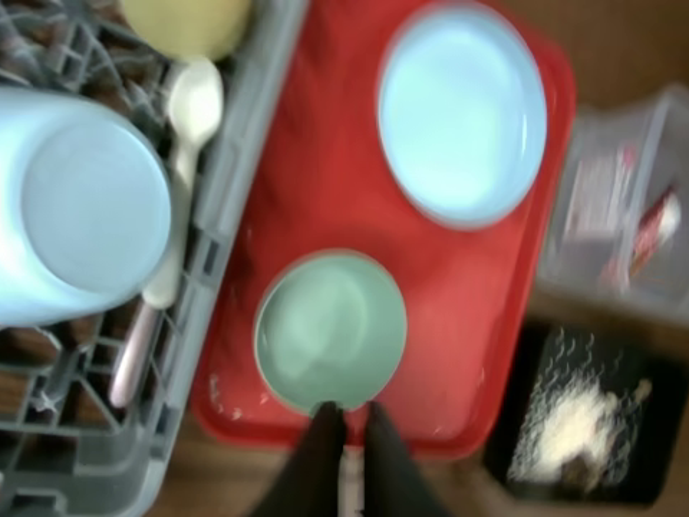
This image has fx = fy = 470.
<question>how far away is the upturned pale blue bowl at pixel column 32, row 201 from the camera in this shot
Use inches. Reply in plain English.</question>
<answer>7.6 inches or so.</answer>
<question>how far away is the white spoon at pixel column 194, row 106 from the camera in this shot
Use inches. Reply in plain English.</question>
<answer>11.7 inches or so.</answer>
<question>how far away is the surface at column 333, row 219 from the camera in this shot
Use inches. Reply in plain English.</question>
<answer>15.0 inches or so.</answer>
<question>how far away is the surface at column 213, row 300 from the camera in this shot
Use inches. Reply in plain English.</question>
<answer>9.8 inches or so.</answer>
